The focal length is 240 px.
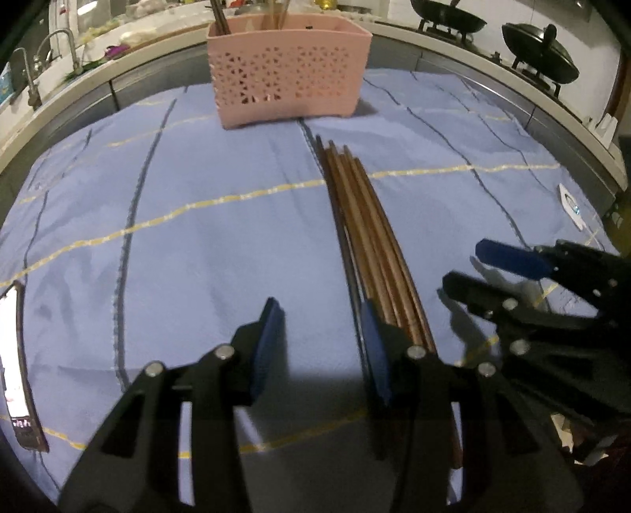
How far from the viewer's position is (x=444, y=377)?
0.062 meters

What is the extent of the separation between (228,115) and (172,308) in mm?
190

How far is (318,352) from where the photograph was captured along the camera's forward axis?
118 mm

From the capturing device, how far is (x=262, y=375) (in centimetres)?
7.9

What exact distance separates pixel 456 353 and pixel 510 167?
0.899 ft

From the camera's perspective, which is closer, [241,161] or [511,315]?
[511,315]

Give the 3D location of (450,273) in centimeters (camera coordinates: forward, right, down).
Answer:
(12.7, 7.6, 1.4)

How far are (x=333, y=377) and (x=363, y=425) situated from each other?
0.103 ft

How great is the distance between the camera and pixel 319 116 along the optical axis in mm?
242

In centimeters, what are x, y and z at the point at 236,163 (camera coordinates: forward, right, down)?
(18.8, -7.1, -7.3)

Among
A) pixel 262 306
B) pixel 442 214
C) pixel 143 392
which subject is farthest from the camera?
pixel 442 214

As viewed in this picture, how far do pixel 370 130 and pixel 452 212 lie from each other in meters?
0.124

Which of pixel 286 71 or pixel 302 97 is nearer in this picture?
pixel 286 71

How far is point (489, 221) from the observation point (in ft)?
0.594

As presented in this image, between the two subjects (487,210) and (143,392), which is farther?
(487,210)

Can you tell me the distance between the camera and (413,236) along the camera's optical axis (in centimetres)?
16.4

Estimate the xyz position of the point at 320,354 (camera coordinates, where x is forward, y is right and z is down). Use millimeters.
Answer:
(118, 0, 54)

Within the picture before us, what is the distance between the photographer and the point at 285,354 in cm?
11.6

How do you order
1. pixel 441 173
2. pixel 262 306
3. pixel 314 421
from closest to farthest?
pixel 314 421 → pixel 262 306 → pixel 441 173

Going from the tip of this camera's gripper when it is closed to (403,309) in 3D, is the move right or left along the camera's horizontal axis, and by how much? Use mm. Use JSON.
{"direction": "right", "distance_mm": 48}

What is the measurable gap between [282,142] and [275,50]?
0.093 metres

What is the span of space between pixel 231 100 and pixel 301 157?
0.096 metres

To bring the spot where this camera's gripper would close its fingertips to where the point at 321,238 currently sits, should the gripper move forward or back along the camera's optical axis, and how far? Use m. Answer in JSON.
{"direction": "forward", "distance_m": 0.024}

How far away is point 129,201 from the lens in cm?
15.6

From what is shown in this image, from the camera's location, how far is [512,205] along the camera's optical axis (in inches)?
7.80

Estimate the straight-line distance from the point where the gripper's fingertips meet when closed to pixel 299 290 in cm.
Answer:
1.7

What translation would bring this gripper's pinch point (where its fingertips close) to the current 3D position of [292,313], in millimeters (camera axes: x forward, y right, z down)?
(-3, -14, -1)
